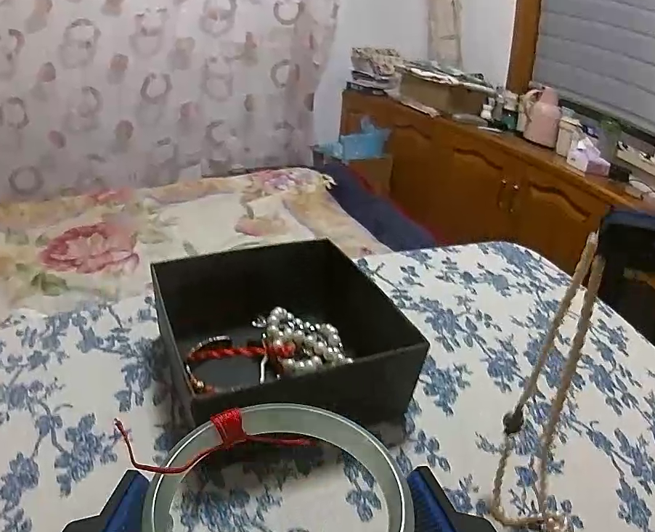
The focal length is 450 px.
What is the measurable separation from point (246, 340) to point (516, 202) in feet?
4.724

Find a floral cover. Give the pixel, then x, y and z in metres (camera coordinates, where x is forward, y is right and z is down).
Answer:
(106, 238), at (1.043, -0.555, -0.090)

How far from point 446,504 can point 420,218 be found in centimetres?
193.0

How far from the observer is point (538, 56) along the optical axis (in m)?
1.761

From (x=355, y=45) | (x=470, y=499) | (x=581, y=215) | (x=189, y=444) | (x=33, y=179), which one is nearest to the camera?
(x=189, y=444)

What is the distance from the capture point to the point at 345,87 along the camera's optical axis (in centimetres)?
232.7

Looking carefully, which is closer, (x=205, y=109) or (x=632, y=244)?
(x=632, y=244)

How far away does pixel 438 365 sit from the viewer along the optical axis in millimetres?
306

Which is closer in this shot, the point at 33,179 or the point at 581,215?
the point at 581,215

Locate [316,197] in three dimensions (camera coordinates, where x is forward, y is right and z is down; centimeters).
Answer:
(136.0, -2.9, -21.0)

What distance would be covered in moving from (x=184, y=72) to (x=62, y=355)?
192.2 centimetres

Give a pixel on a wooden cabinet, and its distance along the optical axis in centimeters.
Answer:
[489,165], 158.6 centimeters

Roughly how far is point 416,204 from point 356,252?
0.984 meters

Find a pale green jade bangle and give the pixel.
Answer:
(277, 525)

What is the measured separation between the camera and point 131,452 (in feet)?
0.683

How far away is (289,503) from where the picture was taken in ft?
0.648

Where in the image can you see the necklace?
(544, 405)

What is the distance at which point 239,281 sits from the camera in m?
0.305

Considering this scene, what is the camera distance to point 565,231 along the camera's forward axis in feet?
4.385

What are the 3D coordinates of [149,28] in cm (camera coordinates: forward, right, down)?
(168.8, -73.3, -110.7)

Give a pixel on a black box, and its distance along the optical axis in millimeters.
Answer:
(286, 332), 273 millimeters

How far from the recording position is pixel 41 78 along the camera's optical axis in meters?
1.525
